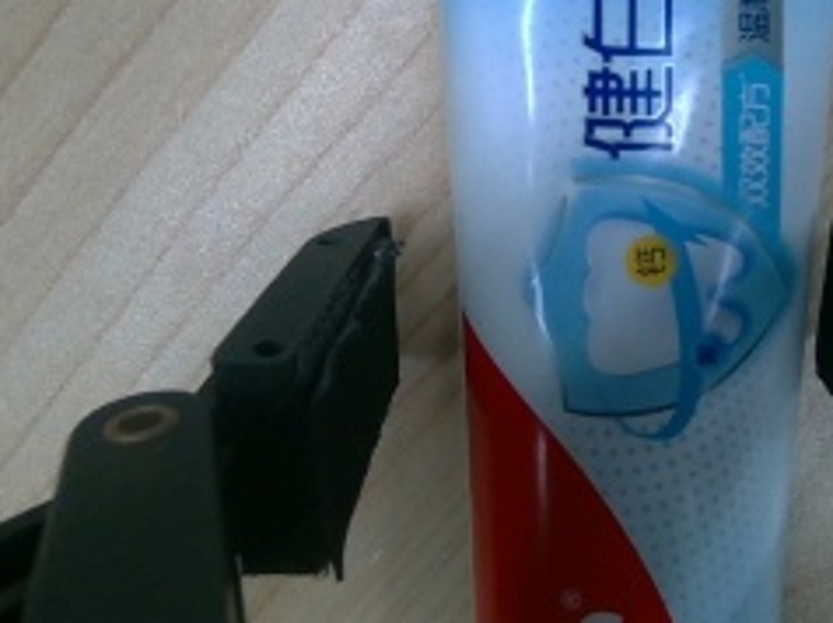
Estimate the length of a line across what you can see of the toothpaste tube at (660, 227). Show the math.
True span: about 4.3 cm
Endpoints: (456, 227), (820, 227)
Span in the image = 820 - 456 = 364 px
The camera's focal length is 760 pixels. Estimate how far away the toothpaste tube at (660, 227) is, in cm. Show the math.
Depth = focal length * true span / span in the image = 760 * 4.3 / 364 = 9.0 cm
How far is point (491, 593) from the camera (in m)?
0.091
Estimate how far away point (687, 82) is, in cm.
8.6
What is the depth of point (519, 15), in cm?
8.6
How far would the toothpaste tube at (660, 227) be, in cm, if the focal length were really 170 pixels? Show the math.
Depth = focal length * true span / span in the image = 170 * 4.3 / 364 = 2.0 cm
